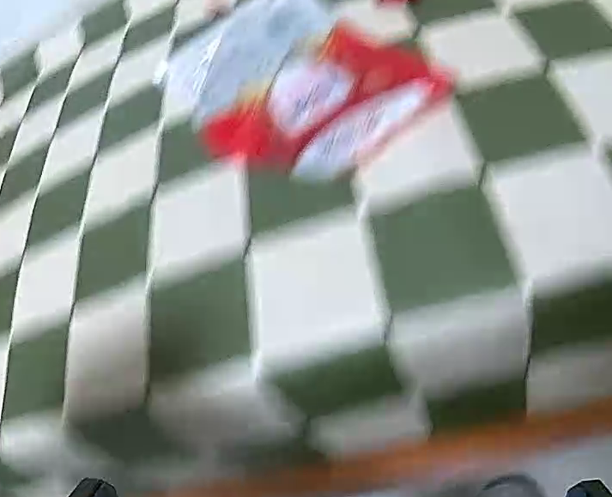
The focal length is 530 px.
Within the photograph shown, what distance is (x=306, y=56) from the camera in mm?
399

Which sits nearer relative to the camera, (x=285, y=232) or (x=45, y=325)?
(x=285, y=232)

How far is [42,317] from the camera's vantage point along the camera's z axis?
369 mm

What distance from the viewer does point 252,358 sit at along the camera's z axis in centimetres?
28.4

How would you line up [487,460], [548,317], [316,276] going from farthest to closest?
[487,460]
[316,276]
[548,317]

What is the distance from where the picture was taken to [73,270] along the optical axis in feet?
1.245

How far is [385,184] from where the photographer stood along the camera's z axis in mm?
312

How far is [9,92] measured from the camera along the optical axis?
62.5 cm

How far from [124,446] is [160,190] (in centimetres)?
18.6

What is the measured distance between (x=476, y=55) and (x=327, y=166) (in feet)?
0.450

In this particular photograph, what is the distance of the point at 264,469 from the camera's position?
0.372 m

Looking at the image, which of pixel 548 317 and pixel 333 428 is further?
pixel 333 428

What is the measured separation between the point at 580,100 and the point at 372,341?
0.673 feet

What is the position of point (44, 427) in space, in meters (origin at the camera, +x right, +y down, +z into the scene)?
(-0.183, 0.116, 0.316)

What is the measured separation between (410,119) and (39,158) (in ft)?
1.240

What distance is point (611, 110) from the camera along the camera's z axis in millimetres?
285

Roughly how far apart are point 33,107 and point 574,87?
57.0cm

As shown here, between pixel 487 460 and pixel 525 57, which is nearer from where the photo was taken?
pixel 525 57

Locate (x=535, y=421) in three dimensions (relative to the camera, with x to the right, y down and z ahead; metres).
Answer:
(0.170, 0.124, 0.350)

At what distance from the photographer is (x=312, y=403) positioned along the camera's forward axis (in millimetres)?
295

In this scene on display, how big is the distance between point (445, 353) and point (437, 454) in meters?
0.155

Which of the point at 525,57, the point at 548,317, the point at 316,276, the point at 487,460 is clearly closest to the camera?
the point at 548,317

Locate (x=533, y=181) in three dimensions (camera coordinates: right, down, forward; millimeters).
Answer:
(127, -41, 279)
